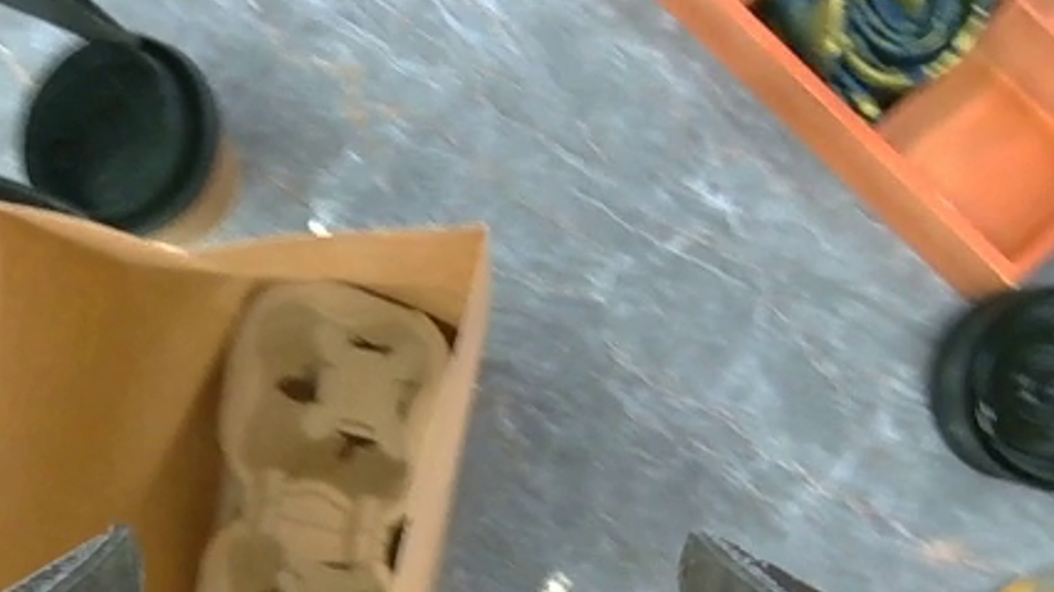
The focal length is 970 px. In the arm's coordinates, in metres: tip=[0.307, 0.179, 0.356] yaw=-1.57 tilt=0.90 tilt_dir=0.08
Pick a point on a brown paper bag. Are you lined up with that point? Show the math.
Brown paper bag: at (11, 407)
Spot straight below the gripper: (482, 488)
Offset right in the picture ≈ -0.116 m
Offset up in the picture ≈ 0.029 m
Picture right, in the arm's axes = (cos(yaw), sin(yaw)) = (cos(-1.57), sin(-1.57)) = (0.001, -1.000)
Picture up, in the arm's axes = (-sin(yaw), cos(yaw)) = (1.000, 0.001)
Move = offset right × picture right + offset up × picture up = -0.116 × (0.001, -1.000) + 0.029 × (1.000, 0.001) = (0.029, 0.116) m
New position = tip + move = (0.307, 0.179) + (0.029, 0.116) = (0.336, 0.295) m
Distance to move = √(0.029² + 0.116²) = 0.120 m
Lined up (within 0.02 m)? 0.120 ≥ 0.02, so no
